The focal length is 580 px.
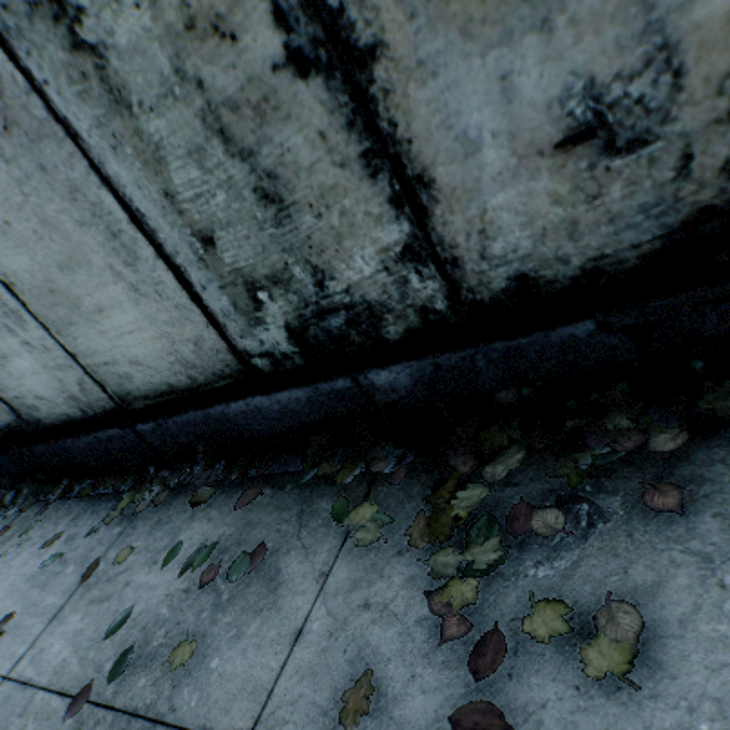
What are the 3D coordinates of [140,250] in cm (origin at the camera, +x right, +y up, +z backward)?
(-103, 51, -277)

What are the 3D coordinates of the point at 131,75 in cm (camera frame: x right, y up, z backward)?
(-83, 102, -222)

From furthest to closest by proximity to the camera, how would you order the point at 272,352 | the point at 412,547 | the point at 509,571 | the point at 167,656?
the point at 272,352 → the point at 167,656 → the point at 412,547 → the point at 509,571

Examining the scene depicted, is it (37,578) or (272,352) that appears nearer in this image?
(272,352)

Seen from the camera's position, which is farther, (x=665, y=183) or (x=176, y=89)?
(x=176, y=89)

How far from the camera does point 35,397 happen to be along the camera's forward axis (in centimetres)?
407

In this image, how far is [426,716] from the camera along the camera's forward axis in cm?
159

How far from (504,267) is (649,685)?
1.38 m

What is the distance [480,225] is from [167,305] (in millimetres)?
1640

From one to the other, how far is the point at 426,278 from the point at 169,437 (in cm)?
218

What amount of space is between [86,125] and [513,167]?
1.70 m

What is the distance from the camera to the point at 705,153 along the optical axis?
1.67 metres

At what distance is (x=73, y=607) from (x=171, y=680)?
1196mm

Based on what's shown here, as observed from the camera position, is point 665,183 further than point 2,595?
No

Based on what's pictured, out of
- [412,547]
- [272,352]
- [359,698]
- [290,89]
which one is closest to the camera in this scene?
[359,698]

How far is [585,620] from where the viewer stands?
1.59 m

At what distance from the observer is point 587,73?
1.67m

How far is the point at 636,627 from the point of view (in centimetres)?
146

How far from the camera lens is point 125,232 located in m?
2.73

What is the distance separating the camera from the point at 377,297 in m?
2.41

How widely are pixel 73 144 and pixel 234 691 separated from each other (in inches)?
89.4

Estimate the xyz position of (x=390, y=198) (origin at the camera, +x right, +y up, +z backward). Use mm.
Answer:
(92, 572, -2120)

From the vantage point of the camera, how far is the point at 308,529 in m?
2.61
